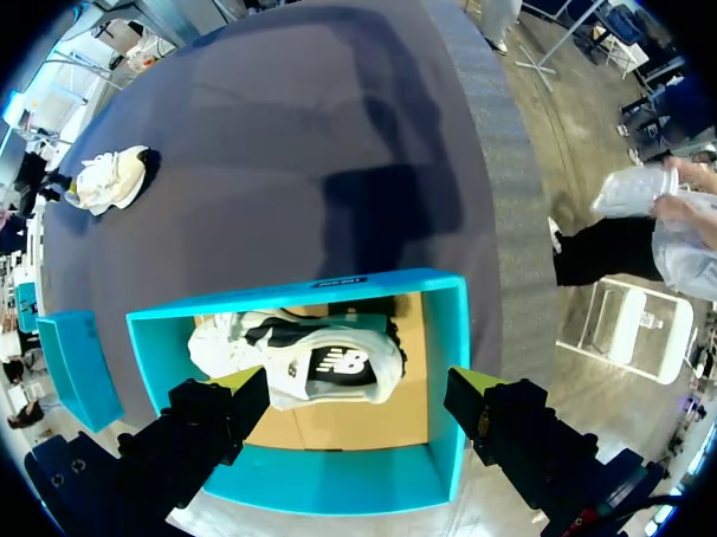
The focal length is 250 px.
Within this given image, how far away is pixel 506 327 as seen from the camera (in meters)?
0.327

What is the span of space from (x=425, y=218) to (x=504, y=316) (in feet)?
0.625

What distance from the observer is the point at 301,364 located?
8.90 inches

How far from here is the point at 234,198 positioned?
330 mm

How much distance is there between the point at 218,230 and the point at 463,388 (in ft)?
1.209

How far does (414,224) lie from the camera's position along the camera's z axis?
32.3 cm

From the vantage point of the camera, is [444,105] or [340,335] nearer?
[340,335]

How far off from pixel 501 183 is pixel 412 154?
0.143m

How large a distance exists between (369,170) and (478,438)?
1.053 feet

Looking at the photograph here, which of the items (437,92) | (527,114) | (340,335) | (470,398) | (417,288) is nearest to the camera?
(470,398)

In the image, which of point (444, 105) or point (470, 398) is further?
point (444, 105)

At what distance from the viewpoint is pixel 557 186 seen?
101.0 cm

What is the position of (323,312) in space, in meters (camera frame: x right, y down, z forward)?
(-0.047, 0.060, 0.331)

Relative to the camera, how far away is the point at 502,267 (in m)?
0.324

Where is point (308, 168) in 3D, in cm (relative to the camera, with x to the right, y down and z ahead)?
(-7.0, -13.9, 32.5)

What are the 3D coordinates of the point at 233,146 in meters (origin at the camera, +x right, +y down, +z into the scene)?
(-0.197, -0.195, 0.326)

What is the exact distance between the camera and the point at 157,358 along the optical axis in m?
0.241

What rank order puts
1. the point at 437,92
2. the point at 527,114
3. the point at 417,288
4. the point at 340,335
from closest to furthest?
the point at 417,288 < the point at 340,335 < the point at 437,92 < the point at 527,114

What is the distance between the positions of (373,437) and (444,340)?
22.7 centimetres

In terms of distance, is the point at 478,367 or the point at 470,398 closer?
the point at 470,398

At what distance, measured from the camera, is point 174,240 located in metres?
0.336

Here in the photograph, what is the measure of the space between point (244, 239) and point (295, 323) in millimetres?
145

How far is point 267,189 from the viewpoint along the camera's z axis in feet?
1.075
